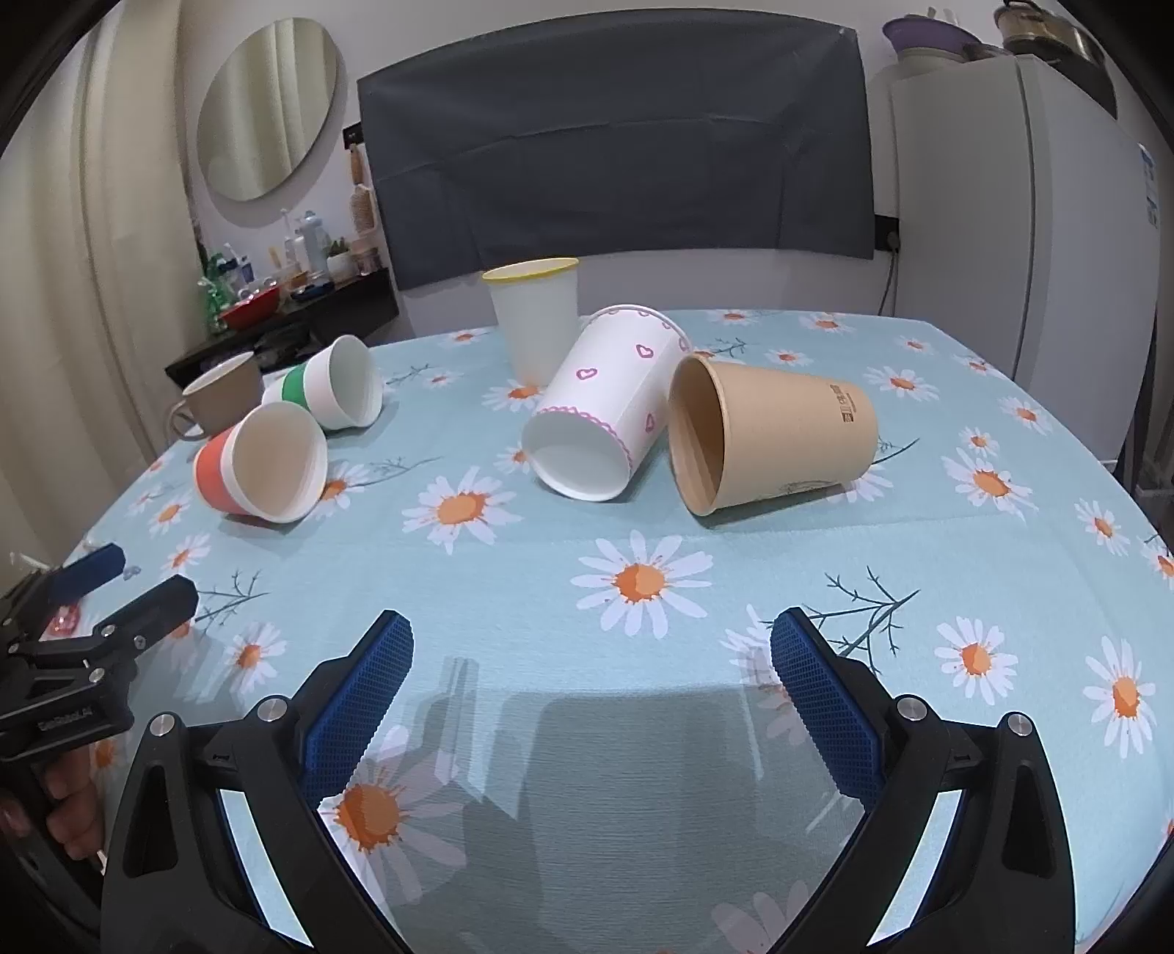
How wide must the gripper open to fit around the heart-print cup at pixel 596,422? Report lengths in centimeters. A rough figure will do. Digits only.
Answer:
6
What's the depth to the tan paper cup at pixel 748,432? Report lengths in centimeters. A rough figure will do. Digits only.
Answer:
16
